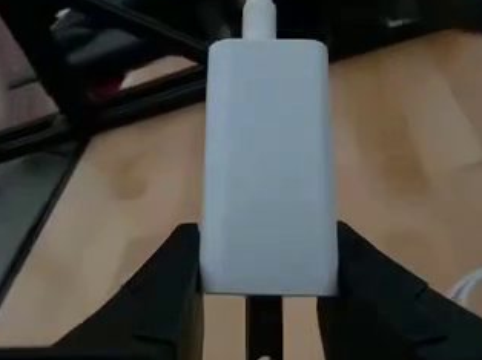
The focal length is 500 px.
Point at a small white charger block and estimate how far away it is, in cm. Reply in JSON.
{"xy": [269, 252], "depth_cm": 8.3}
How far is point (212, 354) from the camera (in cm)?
30.6
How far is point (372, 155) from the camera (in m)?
0.405
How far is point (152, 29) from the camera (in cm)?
59.2
